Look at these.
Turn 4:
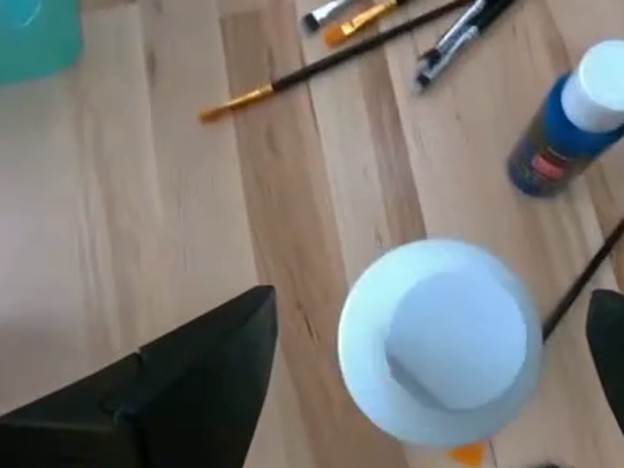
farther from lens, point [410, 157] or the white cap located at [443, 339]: point [410, 157]
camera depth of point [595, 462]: 23 cm
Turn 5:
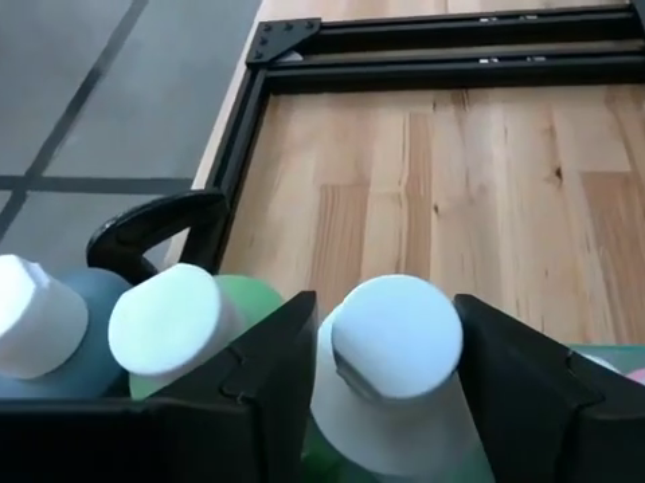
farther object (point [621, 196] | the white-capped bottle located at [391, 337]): point [621, 196]
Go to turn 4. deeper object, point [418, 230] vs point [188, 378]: point [418, 230]
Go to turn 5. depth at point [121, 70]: 195 cm
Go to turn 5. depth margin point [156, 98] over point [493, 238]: 152 cm
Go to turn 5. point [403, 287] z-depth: 10 cm
